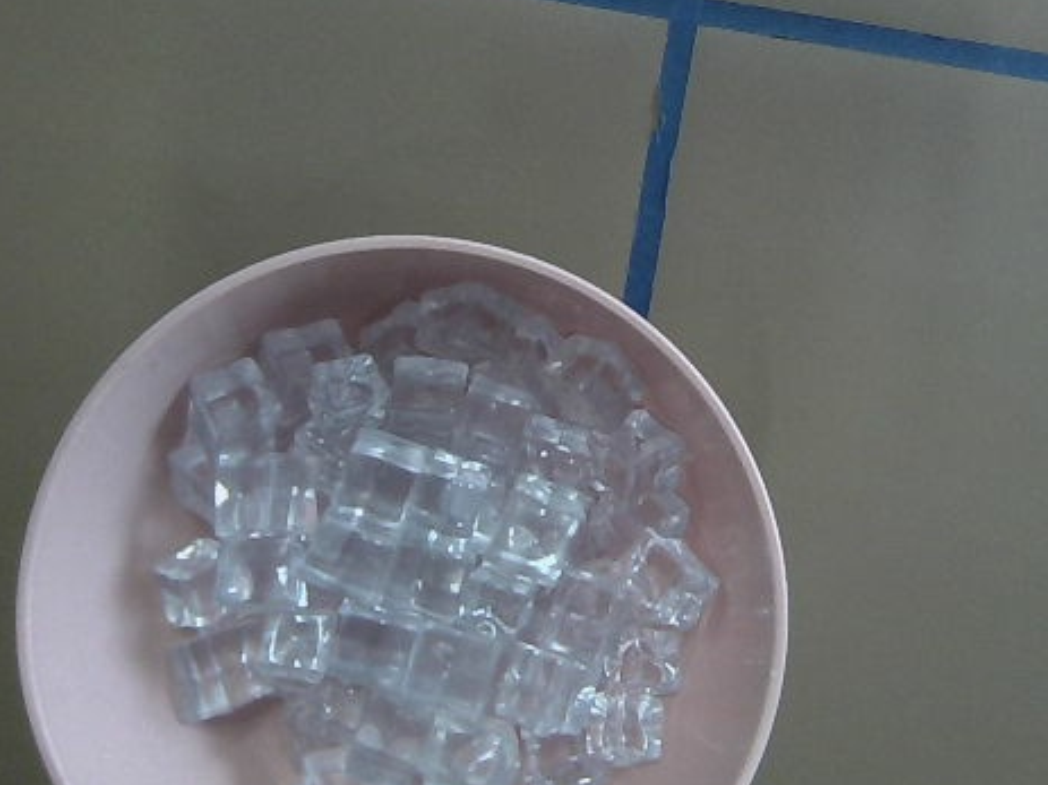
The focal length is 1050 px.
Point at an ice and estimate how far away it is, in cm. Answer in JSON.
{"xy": [211, 677], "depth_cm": 31.8}
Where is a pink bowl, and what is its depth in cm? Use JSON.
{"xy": [96, 636], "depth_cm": 29.7}
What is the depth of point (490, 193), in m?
0.372
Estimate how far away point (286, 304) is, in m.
0.303
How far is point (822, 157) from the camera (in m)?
0.374
